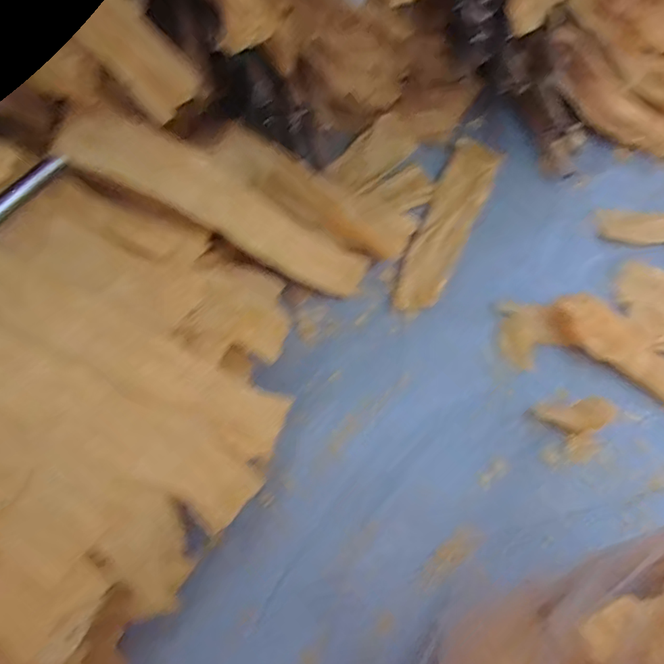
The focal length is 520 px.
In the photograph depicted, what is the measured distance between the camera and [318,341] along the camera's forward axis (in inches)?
27.26

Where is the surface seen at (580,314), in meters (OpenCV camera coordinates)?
(0.323, -0.022, 0.675)

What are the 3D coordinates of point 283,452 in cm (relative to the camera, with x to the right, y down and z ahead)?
(-5.8, 14.4, 62.3)

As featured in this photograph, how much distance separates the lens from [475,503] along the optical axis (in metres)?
0.601

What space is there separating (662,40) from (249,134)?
0.626 m

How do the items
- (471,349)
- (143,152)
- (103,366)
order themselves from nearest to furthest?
(103,366) → (143,152) → (471,349)

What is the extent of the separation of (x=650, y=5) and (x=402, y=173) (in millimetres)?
398

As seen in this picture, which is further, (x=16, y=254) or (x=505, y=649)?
(x=16, y=254)

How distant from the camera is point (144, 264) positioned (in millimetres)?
506

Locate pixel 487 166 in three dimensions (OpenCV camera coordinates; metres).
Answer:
(0.246, -0.262, 0.821)

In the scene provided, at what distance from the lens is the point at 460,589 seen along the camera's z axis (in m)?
0.555

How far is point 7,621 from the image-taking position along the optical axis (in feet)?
1.152

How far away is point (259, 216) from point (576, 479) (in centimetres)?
48.9

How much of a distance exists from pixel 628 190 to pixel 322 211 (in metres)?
0.514

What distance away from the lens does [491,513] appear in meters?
0.595

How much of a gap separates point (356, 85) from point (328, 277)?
1.050 ft

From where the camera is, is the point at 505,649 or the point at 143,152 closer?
the point at 505,649

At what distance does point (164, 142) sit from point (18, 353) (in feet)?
0.873

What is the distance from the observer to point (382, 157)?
0.886 m

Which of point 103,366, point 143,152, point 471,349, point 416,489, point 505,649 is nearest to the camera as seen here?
point 505,649

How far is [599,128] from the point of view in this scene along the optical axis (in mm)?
841

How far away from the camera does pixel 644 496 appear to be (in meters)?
0.600
